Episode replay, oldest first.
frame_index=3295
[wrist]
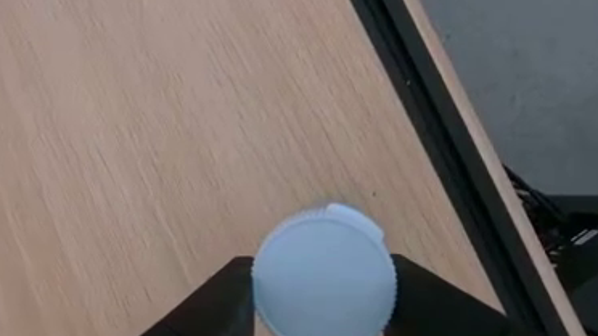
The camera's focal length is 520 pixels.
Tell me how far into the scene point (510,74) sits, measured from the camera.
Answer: 40 inches
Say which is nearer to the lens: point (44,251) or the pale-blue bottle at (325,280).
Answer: the pale-blue bottle at (325,280)
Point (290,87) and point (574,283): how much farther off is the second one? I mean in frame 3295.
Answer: 13 inches
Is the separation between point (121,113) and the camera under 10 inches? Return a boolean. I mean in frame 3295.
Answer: true
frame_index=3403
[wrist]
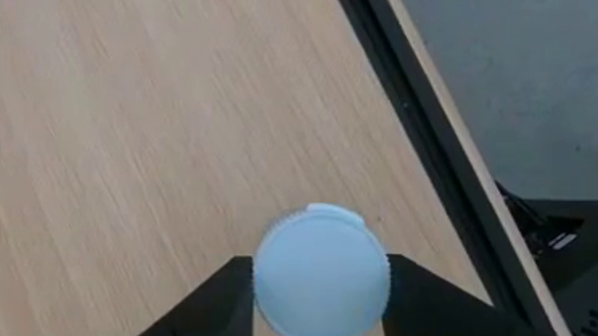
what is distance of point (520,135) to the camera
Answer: 41 inches
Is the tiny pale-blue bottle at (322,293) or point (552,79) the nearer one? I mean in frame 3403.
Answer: the tiny pale-blue bottle at (322,293)
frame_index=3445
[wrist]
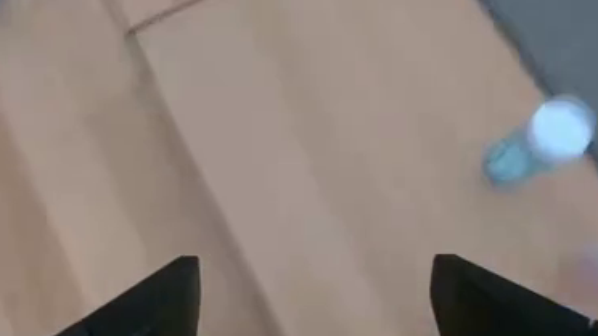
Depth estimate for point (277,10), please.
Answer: 12 inches
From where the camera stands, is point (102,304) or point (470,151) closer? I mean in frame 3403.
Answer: point (102,304)
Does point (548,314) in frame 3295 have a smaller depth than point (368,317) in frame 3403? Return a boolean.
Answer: false
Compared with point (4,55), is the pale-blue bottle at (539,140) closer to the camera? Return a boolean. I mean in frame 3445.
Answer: true
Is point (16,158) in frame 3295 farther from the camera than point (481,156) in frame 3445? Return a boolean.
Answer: false
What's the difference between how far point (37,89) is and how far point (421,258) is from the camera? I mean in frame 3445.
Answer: 3 inches
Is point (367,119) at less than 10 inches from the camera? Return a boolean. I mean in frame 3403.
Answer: true
